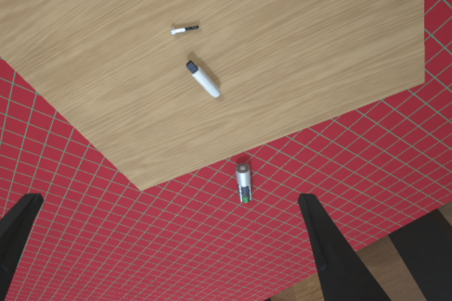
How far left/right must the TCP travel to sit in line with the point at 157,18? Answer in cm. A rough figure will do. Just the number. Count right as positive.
-3
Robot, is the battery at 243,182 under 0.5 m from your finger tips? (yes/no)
yes
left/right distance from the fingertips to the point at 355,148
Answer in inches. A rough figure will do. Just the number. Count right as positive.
+9
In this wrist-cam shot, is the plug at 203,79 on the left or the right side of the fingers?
right
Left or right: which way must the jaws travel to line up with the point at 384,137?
right
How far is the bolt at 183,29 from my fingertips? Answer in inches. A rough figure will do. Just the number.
9
